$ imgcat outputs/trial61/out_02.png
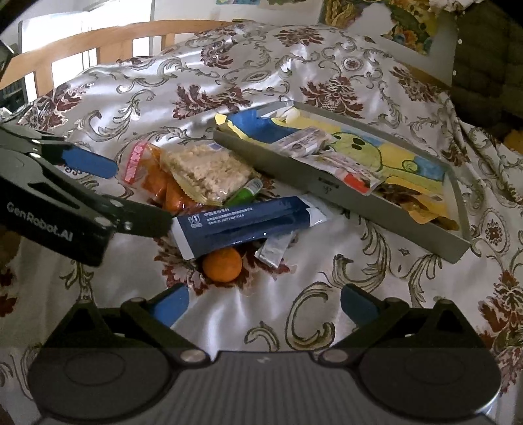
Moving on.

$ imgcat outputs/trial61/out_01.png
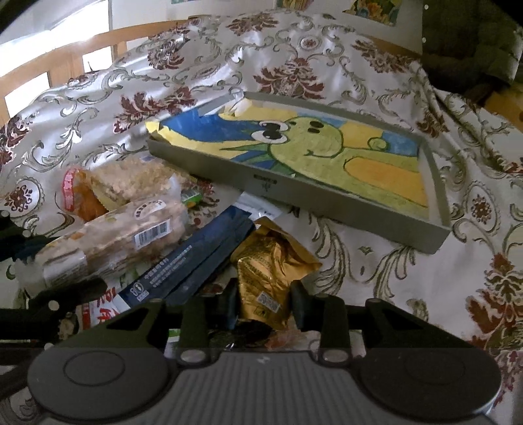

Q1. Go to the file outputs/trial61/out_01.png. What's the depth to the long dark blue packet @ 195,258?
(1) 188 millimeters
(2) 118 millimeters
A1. (1)

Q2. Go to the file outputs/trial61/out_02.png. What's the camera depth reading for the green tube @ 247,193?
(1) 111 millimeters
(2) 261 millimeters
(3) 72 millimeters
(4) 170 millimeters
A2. (2)

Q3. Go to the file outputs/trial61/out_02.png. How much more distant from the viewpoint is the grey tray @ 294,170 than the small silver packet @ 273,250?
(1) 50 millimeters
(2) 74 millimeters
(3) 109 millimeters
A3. (1)

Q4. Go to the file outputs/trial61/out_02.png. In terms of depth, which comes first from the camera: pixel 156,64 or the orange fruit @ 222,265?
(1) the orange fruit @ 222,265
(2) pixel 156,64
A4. (1)

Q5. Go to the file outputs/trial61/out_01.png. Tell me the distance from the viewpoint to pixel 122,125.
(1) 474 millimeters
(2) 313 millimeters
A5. (2)

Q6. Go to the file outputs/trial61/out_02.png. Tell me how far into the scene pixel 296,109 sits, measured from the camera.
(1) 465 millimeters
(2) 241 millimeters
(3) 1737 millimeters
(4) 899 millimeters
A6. (1)

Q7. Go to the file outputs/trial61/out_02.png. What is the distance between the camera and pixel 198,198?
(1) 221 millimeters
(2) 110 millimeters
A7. (1)

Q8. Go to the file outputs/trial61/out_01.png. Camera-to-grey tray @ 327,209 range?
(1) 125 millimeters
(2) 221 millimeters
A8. (2)

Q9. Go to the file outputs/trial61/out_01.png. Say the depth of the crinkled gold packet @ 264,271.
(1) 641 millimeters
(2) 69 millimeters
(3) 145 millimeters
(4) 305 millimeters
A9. (3)

